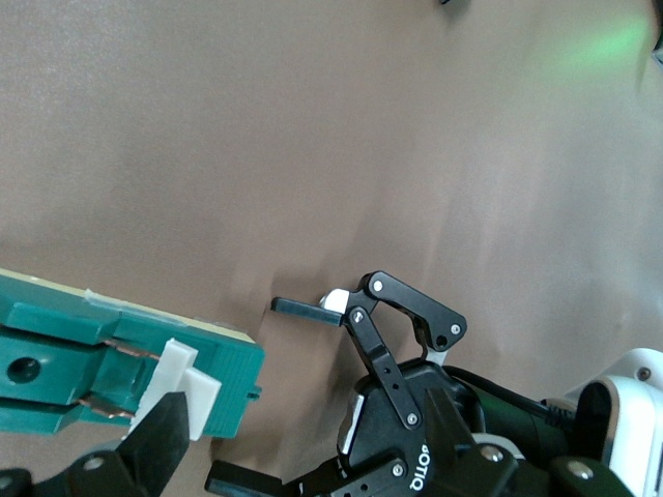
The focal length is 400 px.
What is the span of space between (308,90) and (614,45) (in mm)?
339

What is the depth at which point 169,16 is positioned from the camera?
184 millimetres

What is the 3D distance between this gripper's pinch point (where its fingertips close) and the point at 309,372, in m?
0.08

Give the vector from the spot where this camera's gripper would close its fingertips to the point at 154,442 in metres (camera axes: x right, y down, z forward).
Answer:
(-0.043, -0.001, -0.044)

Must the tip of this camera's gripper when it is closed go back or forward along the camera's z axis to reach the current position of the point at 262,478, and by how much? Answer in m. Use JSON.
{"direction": "forward", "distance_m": 0.039}

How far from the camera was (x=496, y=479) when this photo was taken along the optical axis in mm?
93

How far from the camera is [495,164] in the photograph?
30.6 cm

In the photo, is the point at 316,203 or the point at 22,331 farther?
the point at 316,203

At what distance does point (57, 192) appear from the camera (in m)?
0.17

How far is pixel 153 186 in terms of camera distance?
0.19 metres

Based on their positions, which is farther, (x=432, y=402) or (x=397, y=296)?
(x=397, y=296)

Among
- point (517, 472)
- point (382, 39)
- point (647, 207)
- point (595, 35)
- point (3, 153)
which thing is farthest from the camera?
point (647, 207)

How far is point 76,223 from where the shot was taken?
0.17m

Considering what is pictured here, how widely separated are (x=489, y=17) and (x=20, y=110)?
295mm

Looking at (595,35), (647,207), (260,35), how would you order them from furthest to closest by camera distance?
1. (647,207)
2. (595,35)
3. (260,35)

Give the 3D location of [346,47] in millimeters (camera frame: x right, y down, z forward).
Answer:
(7, -118, 232)

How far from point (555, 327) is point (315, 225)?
0.885ft

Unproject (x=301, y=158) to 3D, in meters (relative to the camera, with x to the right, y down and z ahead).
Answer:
(-0.018, -0.051, 0.224)

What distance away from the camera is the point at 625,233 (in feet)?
1.38

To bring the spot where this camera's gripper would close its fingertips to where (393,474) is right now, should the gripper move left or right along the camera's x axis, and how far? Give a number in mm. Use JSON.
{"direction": "right", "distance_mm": 40}

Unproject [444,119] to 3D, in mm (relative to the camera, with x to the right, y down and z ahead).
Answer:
(77, -90, 276)

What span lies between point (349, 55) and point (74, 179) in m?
0.16

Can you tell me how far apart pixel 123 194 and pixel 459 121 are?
22.1 centimetres

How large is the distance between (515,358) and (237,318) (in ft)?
0.82

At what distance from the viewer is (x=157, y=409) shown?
132 mm

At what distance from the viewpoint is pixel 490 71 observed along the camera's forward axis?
0.29 m

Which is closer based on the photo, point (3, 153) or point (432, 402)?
point (432, 402)
